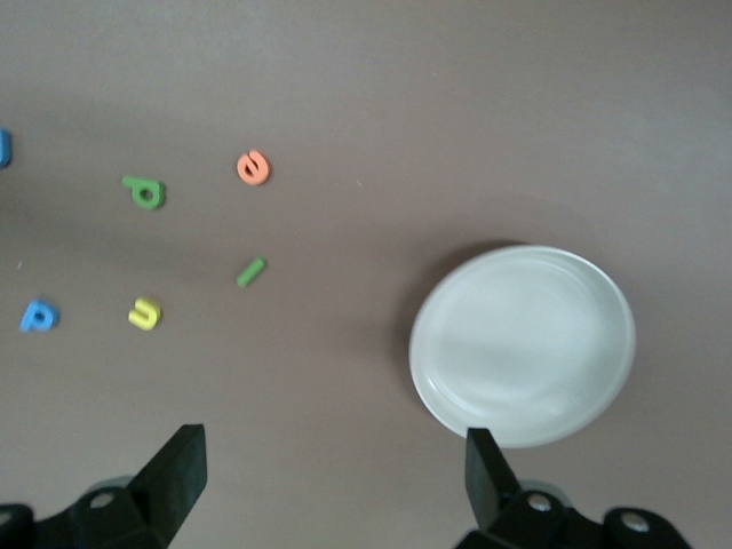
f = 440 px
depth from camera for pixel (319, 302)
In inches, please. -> ~16.1 inches
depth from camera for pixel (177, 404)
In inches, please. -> ~17.5 inches
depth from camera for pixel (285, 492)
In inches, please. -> ~18.7 inches
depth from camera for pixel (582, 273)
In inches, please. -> ~15.0 inches
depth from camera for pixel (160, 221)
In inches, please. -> ~15.3 inches
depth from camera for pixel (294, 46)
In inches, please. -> ~13.6 inches
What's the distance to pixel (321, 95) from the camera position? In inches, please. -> ~14.0 inches
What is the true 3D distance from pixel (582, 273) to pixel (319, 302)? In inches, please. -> ~9.2 inches
